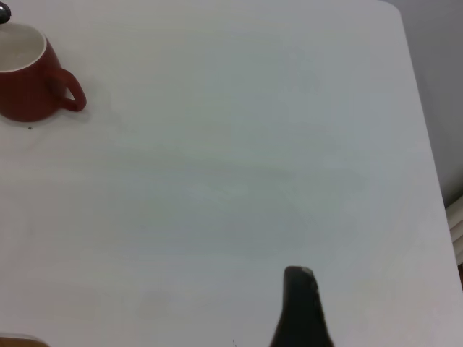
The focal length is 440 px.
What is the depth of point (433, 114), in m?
0.901
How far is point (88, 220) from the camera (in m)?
0.497
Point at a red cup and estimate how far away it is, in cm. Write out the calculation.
Position in the image: (34, 82)
Edge pixels: (43, 34), (43, 118)
Span in pixels = 118 - 34 = 84 px
Physical span ≈ 10.3 cm
Depth = focal length × physical span / span in pixels = 440 × 10.3 / 84 = 54.0 cm
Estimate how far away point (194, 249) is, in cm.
49.0
